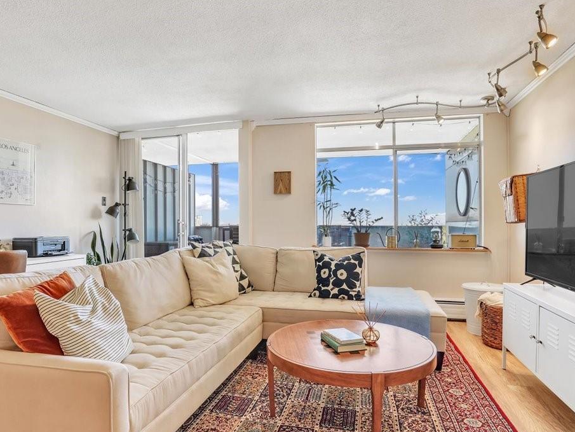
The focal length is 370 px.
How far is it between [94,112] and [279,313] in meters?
3.46

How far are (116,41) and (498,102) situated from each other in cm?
308

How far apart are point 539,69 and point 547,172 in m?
0.68

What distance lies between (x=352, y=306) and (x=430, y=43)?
2.13 metres

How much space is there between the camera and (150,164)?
5647mm

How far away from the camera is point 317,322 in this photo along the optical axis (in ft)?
8.56

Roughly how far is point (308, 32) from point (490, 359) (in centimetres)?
295

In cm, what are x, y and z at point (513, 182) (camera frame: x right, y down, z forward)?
(216, -32, 378)

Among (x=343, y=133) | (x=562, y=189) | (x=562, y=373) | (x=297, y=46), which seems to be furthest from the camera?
(x=343, y=133)

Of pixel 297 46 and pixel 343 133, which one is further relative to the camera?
pixel 343 133

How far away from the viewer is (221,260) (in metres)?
3.26

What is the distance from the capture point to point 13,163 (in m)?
3.79

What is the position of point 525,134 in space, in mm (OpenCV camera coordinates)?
(2472, -844, 4133)

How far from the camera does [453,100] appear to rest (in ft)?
14.5

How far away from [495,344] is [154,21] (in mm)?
3809

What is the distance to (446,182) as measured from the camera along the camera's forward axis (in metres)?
4.96

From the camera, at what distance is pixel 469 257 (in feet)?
15.4

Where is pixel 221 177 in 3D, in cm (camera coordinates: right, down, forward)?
(-124, -70, 685)

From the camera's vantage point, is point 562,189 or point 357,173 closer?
point 562,189

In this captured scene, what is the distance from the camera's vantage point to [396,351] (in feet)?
6.77

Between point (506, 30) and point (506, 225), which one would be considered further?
point (506, 225)

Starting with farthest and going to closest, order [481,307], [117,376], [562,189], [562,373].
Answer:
[481,307], [562,189], [562,373], [117,376]

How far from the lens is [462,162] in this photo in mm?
4919
